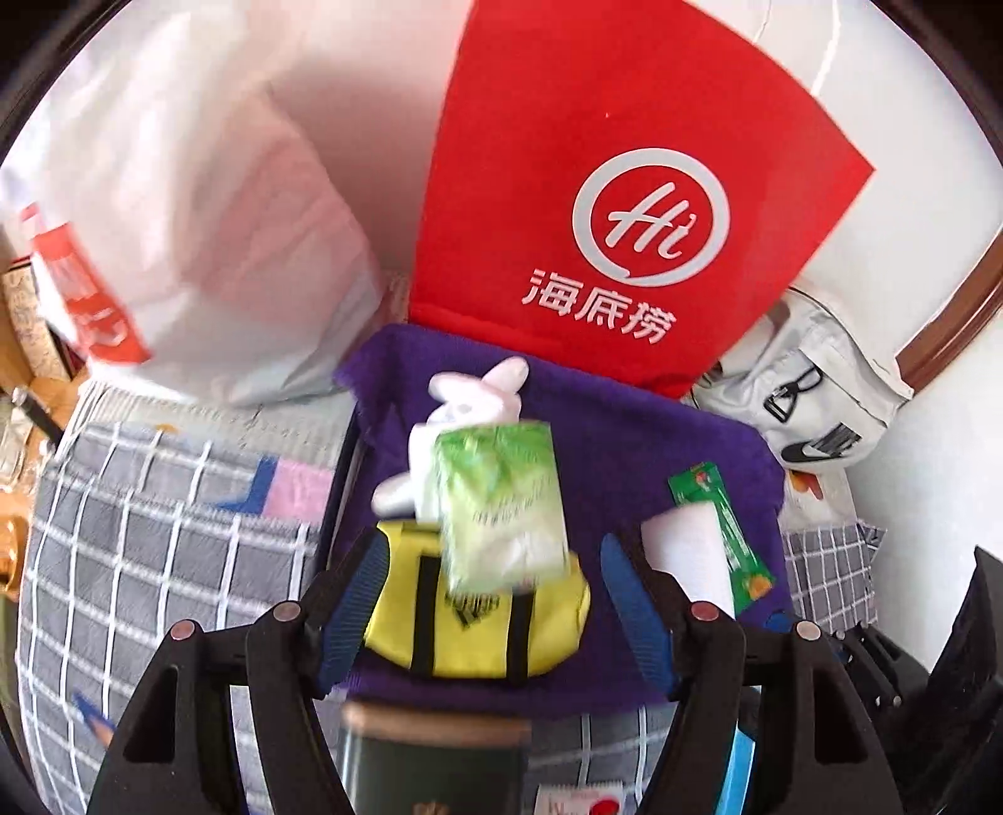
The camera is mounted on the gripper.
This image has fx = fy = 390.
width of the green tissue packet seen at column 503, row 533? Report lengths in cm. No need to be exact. Close to 5 centimeters.
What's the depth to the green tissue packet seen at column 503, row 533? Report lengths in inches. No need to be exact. The green tissue packet seen at column 503, row 533 sits about 6 inches away.
